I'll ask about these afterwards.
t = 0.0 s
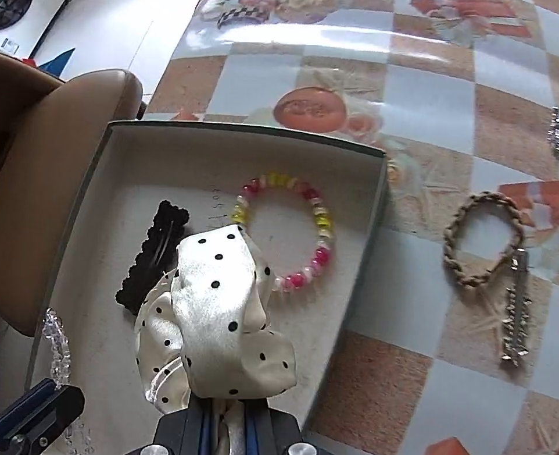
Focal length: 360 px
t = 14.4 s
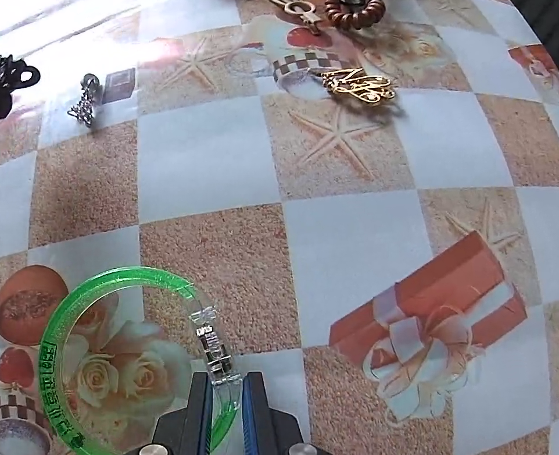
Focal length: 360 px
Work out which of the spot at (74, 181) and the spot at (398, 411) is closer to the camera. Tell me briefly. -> It's the spot at (398, 411).
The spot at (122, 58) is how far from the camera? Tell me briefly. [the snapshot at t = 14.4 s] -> The depth is 196 millimeters.
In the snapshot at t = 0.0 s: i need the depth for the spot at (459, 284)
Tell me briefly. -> Estimated at 187 millimeters.
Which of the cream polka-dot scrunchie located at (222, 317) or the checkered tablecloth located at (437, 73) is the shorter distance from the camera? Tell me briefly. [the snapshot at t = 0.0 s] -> It's the cream polka-dot scrunchie.
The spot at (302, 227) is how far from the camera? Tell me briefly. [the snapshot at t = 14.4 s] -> Somewhere near 158 millimeters.
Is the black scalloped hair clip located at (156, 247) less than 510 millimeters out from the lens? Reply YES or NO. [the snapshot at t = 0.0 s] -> YES.
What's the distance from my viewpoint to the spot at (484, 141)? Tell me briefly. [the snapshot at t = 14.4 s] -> Somewhere near 178 millimeters.
